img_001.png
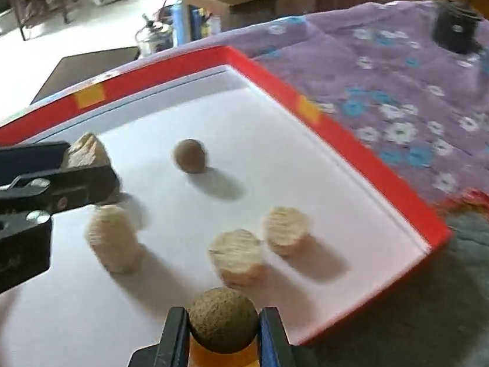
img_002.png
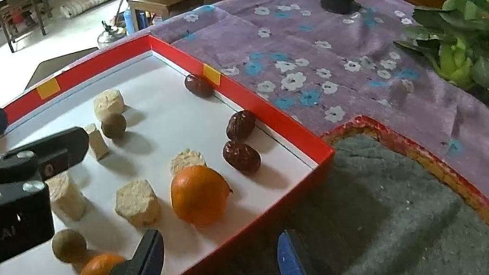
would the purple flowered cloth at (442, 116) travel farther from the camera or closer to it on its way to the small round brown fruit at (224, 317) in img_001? Closer.
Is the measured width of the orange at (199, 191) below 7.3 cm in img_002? Yes.
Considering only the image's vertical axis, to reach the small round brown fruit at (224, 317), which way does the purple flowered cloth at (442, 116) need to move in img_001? Down.
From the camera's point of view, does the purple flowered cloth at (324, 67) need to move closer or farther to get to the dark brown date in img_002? Closer.
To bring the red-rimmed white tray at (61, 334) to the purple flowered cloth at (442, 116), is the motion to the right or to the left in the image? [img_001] Right.
